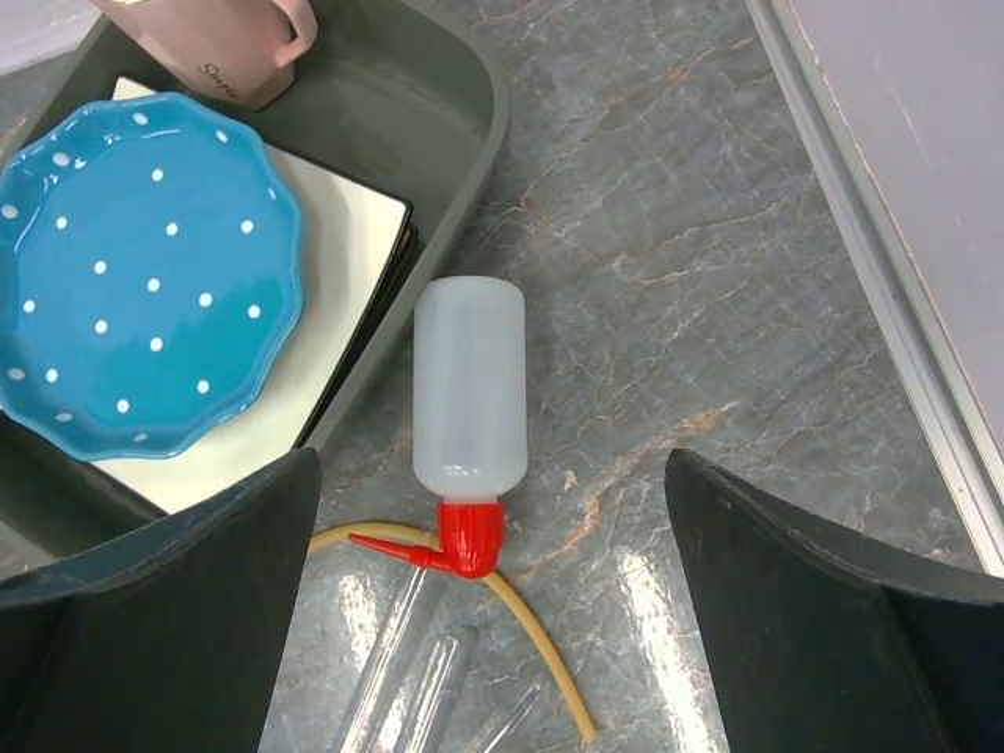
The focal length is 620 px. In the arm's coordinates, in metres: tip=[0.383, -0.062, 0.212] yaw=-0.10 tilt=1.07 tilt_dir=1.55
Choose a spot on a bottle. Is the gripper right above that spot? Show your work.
Bottle: at (468, 440)
Going straight down, the gripper lands at: (545, 485)
Gap right in the image ≈ -0.033 m
Gap up in the image ≈ 0.021 m
Image right, in the arm's axes = (cos(yaw), sin(yaw)) = (cos(-0.10), sin(-0.10)) = (0.995, -0.100)
Image up, in the arm's axes = (-sin(yaw), cos(yaw)) = (0.100, 0.995)
Move = gap right × image right + gap up × image up = -0.033 × (0.995, -0.100) + 0.021 × (0.100, 0.995) = (-0.031, 0.024) m
New position = tip + move = (0.383, -0.062) + (-0.031, 0.024) = (0.352, -0.038) m
Distance to move = √((-0.031)² + 0.024²) = 0.039 m
Lined up (within 0.02 m)? 0.039 ≥ 0.02, so no
